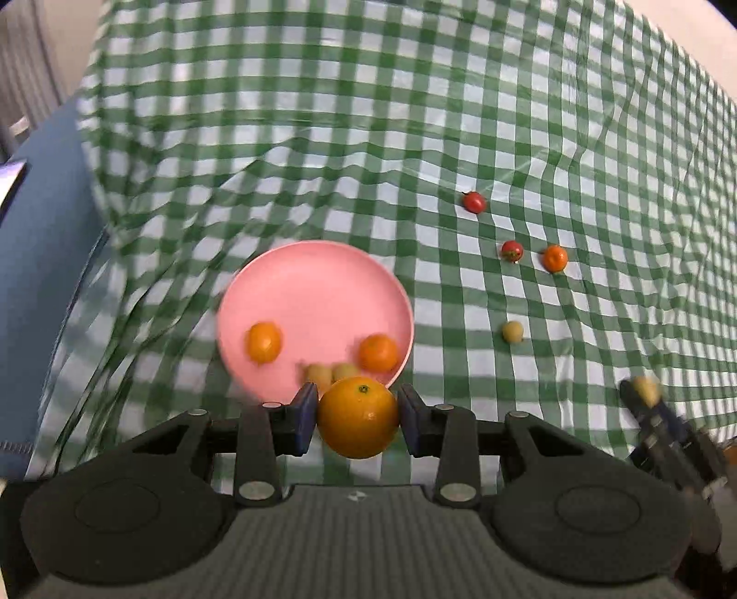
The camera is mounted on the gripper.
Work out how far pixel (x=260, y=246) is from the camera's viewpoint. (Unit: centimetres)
40.1 cm
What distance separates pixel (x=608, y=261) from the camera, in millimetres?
462 mm
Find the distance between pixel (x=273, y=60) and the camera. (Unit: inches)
16.8 in
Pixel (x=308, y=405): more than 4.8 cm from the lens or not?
yes
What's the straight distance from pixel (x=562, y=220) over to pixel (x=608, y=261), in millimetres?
108 mm
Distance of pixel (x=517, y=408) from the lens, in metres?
0.334 m
